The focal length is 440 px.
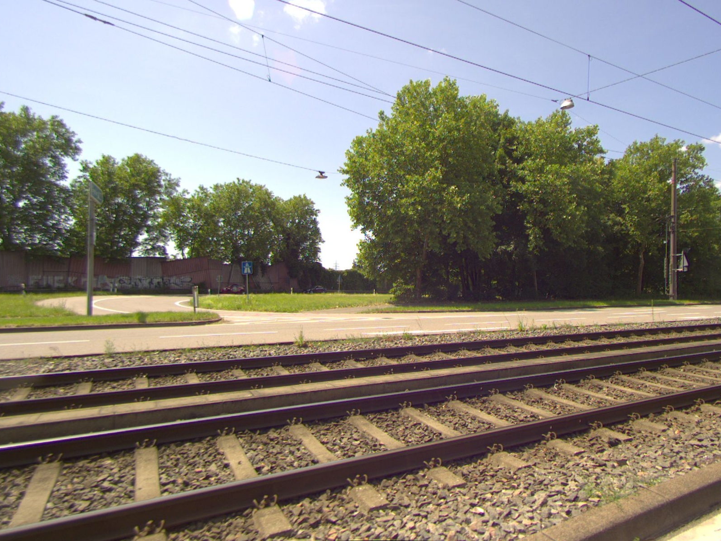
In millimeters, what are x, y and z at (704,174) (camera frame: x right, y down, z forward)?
(30469, -8150, 37618)

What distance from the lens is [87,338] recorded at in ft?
35.4

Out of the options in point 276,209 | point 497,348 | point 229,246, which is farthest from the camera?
point 276,209

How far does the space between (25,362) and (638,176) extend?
45.2 meters

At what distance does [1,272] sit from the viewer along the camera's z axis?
155 ft

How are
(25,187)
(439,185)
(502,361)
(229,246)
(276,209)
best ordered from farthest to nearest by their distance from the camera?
(276,209), (229,246), (25,187), (439,185), (502,361)

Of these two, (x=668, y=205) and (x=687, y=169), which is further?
(x=687, y=169)

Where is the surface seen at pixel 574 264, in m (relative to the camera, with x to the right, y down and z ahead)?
(19.52, -0.52, 39.40)

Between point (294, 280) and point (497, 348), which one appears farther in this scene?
point (294, 280)

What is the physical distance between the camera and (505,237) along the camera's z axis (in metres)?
35.3

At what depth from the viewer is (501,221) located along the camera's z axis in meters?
41.1

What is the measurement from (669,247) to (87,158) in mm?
60197

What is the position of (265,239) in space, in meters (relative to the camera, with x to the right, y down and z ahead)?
(-14.93, -4.68, 70.93)

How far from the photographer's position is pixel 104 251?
5355 cm

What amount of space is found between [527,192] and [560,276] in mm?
9408

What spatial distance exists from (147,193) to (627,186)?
55.8 meters

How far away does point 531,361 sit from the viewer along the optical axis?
703 centimetres

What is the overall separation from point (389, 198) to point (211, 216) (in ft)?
128

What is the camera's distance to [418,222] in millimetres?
28918

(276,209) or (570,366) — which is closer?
(570,366)

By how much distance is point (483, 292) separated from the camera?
36410 mm

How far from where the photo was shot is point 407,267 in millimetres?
34058

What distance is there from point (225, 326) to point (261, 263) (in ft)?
199
